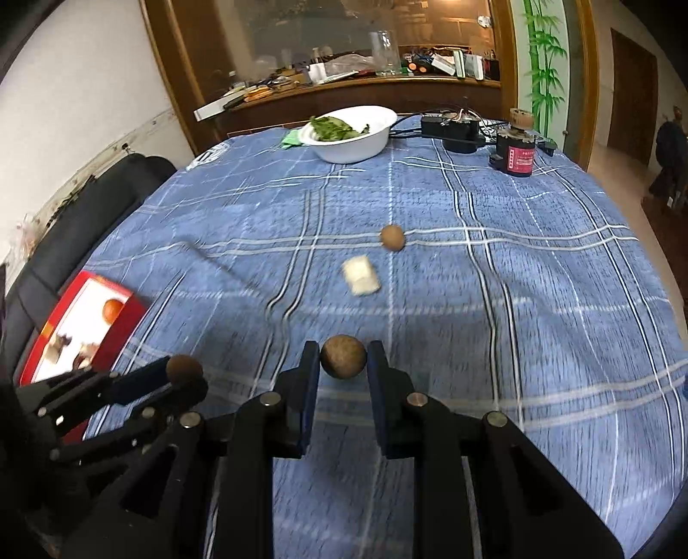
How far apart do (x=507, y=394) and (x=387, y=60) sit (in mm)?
798

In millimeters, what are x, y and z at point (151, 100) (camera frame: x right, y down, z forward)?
(-1087, -1052, 938)

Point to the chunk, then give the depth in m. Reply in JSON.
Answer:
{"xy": [362, 275], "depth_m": 0.176}

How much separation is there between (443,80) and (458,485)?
29.24 inches

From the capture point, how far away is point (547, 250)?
0.587 ft

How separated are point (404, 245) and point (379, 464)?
0.17m

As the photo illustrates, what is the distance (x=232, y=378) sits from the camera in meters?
0.16

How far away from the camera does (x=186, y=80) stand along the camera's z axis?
2.900ft

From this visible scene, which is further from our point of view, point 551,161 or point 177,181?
point 177,181

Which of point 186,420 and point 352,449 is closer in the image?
point 186,420

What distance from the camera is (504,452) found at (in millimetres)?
47

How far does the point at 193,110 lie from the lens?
101.7 centimetres

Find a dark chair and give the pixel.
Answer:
(86, 224)

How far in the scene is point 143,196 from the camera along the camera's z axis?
3.126ft

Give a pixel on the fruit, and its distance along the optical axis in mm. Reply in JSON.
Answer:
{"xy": [392, 237], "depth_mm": 206}

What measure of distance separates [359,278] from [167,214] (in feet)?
1.30

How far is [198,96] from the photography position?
848 millimetres

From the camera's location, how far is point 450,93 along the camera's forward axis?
503mm

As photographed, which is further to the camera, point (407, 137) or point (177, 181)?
point (177, 181)

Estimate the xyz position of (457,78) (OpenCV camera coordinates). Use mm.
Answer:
(291, -513, 462)
